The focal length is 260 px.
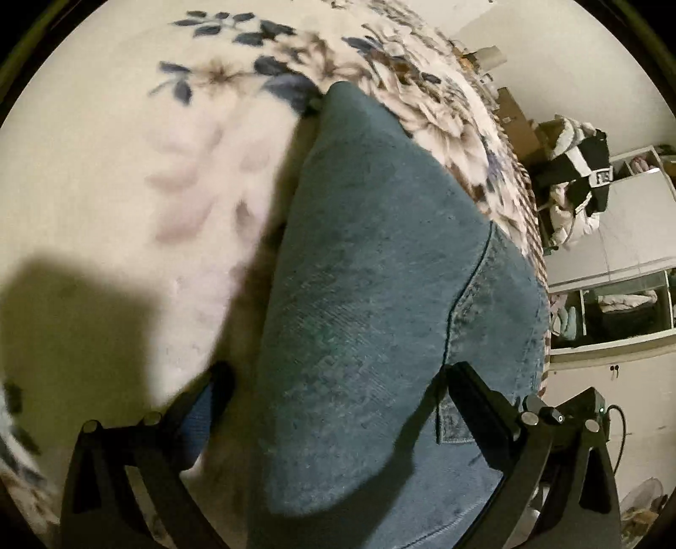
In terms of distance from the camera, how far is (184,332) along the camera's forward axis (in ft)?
0.26

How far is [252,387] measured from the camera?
9.0cm

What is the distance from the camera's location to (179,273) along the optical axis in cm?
8.1

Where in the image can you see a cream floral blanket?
(105,139)

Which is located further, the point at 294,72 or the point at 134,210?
the point at 294,72

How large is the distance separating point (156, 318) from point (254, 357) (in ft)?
0.13

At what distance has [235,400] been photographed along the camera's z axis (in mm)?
86

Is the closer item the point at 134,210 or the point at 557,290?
the point at 134,210

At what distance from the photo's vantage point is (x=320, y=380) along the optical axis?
0.07 meters

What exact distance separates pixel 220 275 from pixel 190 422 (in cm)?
5.3

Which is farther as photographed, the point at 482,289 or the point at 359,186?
the point at 482,289

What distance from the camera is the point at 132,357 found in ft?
0.22

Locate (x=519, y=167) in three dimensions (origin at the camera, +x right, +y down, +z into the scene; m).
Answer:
(0.392, -0.258, 0.424)

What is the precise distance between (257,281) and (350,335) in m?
0.04

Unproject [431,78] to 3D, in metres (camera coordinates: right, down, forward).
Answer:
(0.125, -0.286, 0.256)

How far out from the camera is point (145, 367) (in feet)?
0.22

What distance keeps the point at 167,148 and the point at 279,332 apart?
8.8 cm

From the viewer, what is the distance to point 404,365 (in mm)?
88
